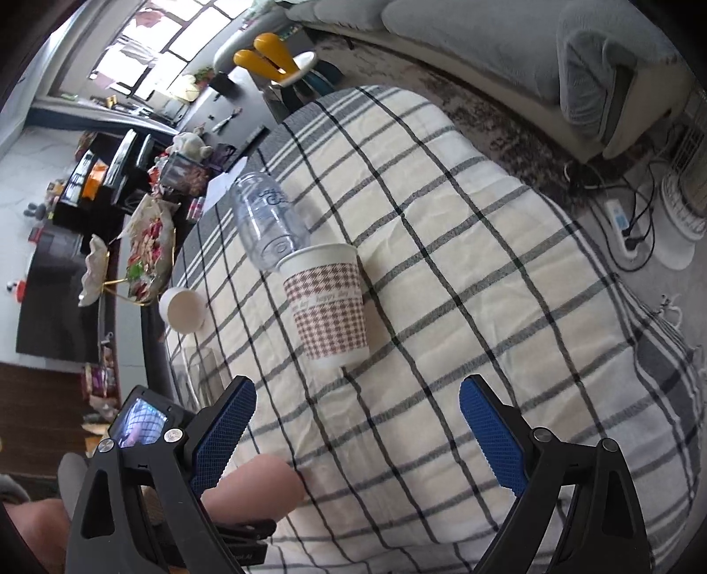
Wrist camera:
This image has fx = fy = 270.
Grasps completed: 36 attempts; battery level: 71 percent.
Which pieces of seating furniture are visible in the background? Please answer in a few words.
A grey sofa and a chair with yellow uprights

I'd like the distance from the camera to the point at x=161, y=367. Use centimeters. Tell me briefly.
I'd estimate 141.0 centimetres.

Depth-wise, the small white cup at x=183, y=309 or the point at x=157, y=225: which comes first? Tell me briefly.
It looks like the small white cup at x=183, y=309 is nearer.

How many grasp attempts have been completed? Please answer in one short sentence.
A total of 36 grasp attempts have been completed.

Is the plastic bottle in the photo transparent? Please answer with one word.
Yes

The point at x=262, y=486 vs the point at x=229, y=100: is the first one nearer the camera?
Yes

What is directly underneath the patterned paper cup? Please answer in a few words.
A cream cloth with dark checks

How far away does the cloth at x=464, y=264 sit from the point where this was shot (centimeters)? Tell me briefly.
Depth: 21.0 centimetres.

